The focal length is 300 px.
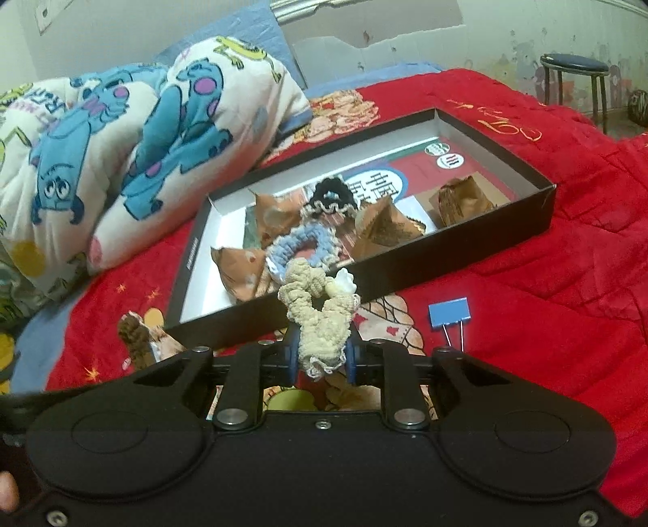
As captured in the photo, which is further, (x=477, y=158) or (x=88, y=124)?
(x=88, y=124)

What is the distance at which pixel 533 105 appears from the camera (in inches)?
13.93

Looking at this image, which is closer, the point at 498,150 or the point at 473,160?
the point at 498,150

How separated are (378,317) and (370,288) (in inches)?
0.79

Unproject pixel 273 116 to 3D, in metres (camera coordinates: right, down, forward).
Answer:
(-0.083, -0.235, 0.472)

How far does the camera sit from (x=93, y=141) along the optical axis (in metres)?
0.336

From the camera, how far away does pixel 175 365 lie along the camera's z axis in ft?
0.253

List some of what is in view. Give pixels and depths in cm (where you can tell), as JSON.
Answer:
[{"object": "blue binder clip", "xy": [449, 314], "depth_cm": 16.9}, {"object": "blue scrunchie", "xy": [300, 243], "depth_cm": 25.8}, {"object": "stool", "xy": [574, 69]}, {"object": "cream scrunchie", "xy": [320, 308]}, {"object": "black scrunchie", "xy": [329, 197], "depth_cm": 28.6}]

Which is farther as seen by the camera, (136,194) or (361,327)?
(136,194)

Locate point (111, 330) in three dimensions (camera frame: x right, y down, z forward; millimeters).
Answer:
(-247, 89, 282)

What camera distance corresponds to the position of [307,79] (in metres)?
0.981

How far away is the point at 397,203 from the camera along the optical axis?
266 mm

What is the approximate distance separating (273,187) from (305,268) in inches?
9.10

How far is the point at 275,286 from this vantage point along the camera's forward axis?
238mm

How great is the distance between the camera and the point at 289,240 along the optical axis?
0.847 feet

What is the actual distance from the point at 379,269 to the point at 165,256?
0.305 metres

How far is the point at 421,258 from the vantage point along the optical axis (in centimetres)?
18.5

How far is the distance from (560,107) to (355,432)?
0.547 m
